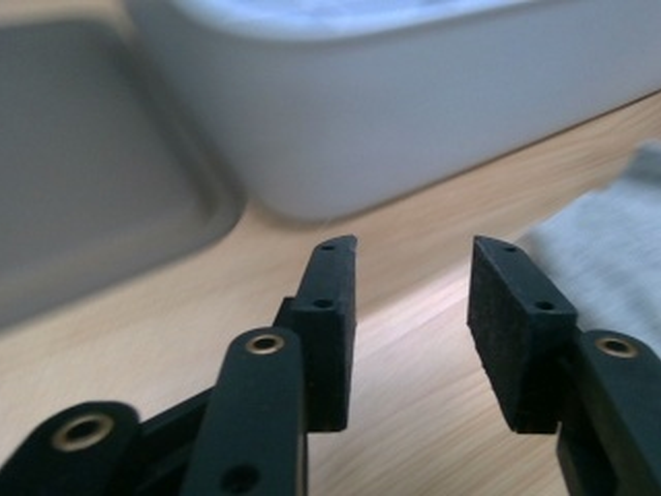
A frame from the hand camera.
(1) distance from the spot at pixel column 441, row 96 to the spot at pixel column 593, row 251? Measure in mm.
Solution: Just about 81 mm.
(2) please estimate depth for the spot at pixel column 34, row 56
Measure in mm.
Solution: Somewhere near 234 mm.
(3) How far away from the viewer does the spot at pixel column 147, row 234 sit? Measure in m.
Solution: Roughly 0.163 m from the viewpoint.
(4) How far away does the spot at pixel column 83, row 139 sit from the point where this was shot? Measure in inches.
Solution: Close to 7.6 in.
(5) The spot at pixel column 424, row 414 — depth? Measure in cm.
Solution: Estimated at 12.3 cm.
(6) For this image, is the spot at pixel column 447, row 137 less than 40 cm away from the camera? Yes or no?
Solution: yes
